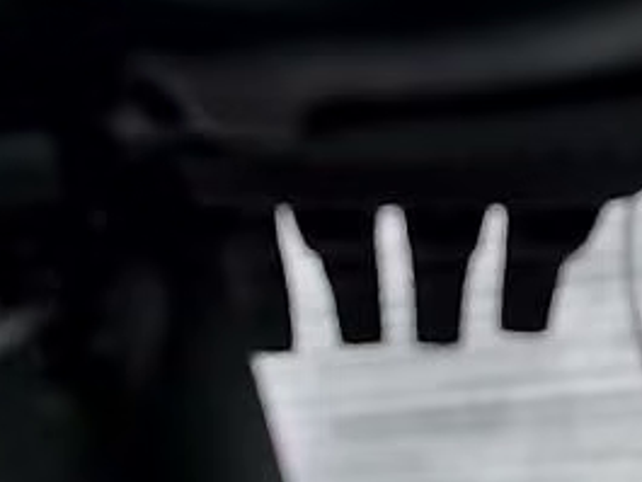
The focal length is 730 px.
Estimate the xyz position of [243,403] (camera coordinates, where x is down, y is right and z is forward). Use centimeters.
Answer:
(1.4, -0.7, 6.4)

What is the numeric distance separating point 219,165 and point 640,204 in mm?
594

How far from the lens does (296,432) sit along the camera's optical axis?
2.083 feet

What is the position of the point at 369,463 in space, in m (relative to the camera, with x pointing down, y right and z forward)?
(0.187, 0.039, 0.597)

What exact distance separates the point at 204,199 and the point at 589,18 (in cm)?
3.2

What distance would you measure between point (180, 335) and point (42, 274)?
10 millimetres

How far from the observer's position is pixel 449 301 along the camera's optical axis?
0.553ft

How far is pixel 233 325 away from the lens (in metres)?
0.063

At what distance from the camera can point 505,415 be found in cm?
56.4

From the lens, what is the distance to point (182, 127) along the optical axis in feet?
0.182

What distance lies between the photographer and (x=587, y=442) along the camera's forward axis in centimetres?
53.4

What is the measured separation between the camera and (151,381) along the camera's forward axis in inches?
2.20

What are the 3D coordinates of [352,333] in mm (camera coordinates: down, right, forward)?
(20, 7, 159)

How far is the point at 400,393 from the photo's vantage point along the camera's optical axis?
0.606m

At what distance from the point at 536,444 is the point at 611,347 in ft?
0.324

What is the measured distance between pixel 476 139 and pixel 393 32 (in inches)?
0.46

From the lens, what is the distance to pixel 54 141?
0.055 metres
